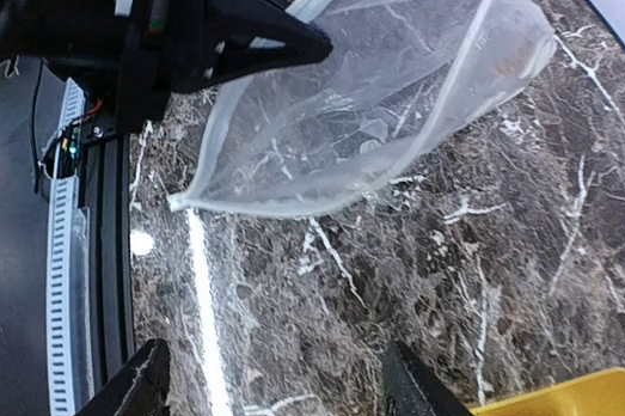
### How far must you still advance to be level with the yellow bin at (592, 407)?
Around 58 mm forward.

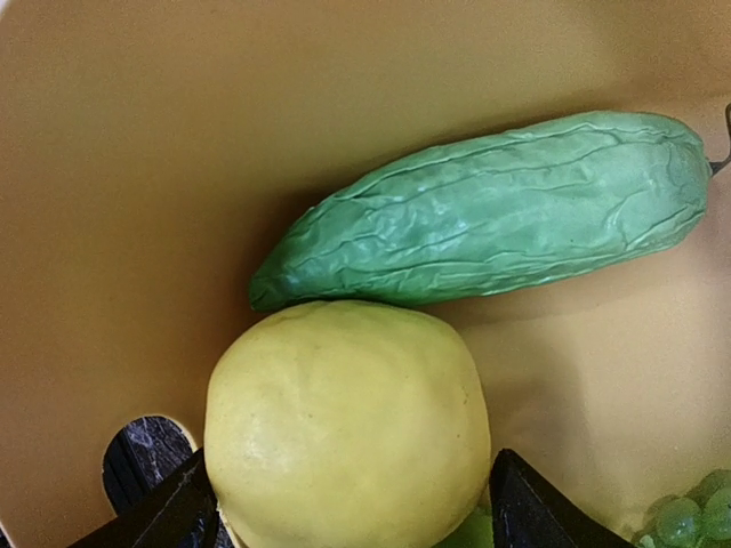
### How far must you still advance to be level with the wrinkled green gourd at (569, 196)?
Around 12 mm forward.

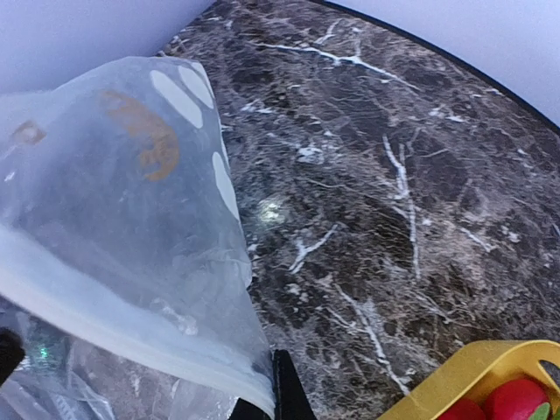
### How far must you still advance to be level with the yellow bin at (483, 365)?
Around 31 mm forward.

